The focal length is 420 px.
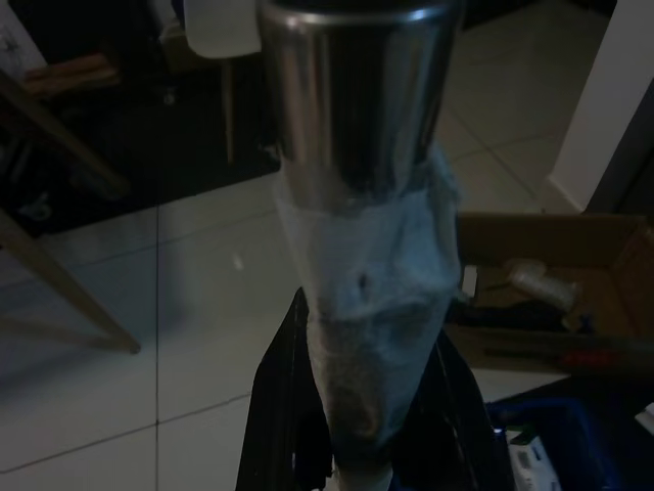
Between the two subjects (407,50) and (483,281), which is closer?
(407,50)

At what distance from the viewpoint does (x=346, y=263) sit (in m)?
0.089

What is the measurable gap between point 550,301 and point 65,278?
3.749ft

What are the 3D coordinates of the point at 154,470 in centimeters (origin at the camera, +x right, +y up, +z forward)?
(-39.2, -50.1, 92.2)

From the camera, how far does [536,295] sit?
3.410ft

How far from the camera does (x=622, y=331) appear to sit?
957mm

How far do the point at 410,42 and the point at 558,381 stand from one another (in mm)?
1047

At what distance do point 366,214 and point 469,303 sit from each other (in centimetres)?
101.0

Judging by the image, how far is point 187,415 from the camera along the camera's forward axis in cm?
99.5

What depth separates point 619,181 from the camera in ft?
3.282

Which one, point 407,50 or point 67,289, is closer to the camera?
point 407,50

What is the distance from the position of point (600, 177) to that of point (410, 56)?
3.715ft

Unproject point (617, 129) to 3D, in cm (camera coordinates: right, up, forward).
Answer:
(63.6, 25.6, 91.7)

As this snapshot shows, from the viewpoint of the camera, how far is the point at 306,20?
0.062 meters

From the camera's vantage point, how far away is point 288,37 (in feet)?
0.214

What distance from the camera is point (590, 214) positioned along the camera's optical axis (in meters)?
1.000

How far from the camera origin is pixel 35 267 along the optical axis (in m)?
0.882

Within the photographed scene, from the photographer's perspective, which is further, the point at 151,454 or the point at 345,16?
the point at 151,454

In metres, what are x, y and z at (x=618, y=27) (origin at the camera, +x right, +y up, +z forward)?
(0.597, 0.451, 0.860)

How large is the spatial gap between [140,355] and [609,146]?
1294 millimetres
